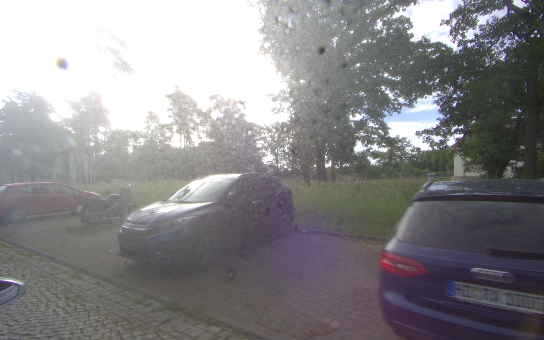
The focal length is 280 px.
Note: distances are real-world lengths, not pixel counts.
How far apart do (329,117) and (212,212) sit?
2782 cm

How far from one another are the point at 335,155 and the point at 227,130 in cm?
4061

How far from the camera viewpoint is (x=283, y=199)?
22.4 feet

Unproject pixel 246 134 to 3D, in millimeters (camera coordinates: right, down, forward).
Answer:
(-5656, -8490, 60126)

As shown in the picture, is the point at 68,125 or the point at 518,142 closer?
the point at 518,142

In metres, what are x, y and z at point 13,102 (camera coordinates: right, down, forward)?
(-48.08, -12.98, 51.70)

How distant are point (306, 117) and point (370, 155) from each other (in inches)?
396

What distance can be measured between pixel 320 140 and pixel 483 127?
87.3 ft

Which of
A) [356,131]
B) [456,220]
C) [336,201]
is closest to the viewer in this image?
[456,220]

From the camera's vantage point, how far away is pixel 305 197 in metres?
9.43

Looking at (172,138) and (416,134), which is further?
(172,138)

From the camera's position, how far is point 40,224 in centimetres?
995

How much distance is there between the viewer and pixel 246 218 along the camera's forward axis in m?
5.51

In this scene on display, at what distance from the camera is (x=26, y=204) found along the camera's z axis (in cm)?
1072

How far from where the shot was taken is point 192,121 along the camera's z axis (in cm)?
5967

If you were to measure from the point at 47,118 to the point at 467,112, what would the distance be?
67.0 meters

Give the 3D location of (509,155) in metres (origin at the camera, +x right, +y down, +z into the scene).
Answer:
(29.62, -2.35, 34.82)

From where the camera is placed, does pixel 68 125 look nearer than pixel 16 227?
No

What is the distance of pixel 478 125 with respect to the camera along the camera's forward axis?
37782 millimetres

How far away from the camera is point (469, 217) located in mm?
2202

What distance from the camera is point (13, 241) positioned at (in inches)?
286

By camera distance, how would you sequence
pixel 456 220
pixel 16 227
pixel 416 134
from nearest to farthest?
1. pixel 456 220
2. pixel 16 227
3. pixel 416 134

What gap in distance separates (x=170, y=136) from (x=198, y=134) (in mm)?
18975
